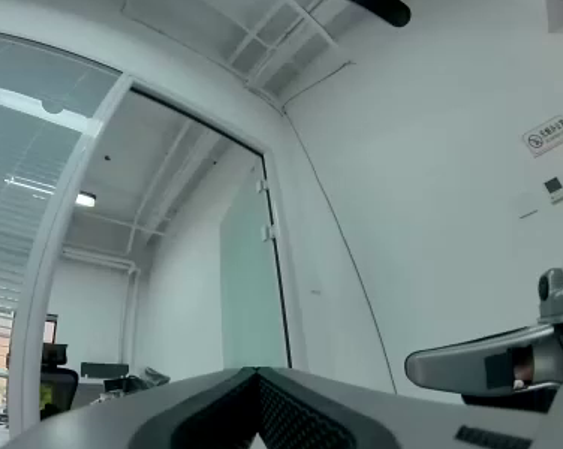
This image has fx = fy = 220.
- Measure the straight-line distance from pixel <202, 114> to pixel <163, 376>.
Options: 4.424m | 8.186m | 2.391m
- 2.391m
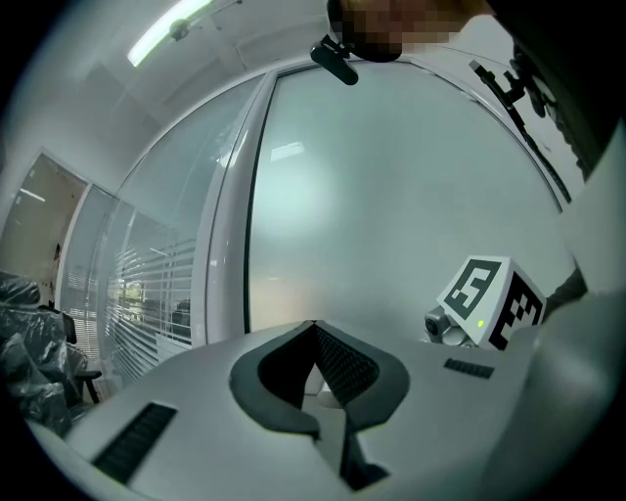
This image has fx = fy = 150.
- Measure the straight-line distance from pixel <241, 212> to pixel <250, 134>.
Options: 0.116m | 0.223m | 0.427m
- 0.223m
